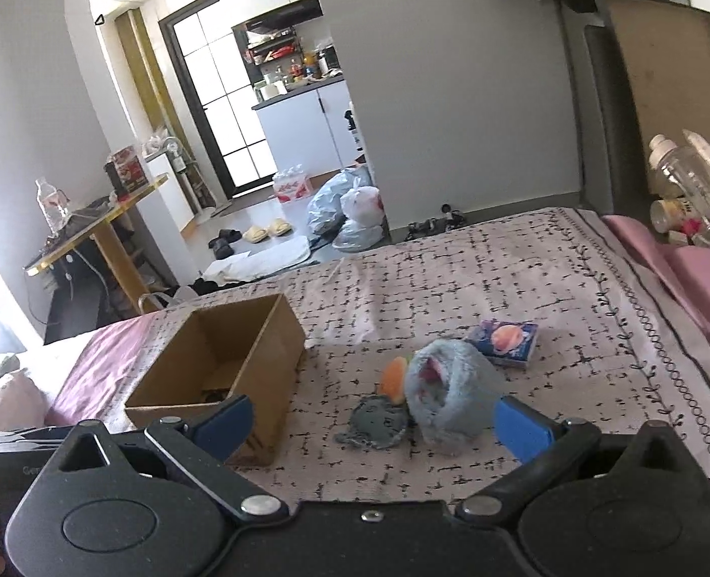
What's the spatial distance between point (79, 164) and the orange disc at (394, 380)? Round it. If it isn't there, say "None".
Just about 1.9 metres.

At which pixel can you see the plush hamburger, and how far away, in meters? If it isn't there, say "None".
None

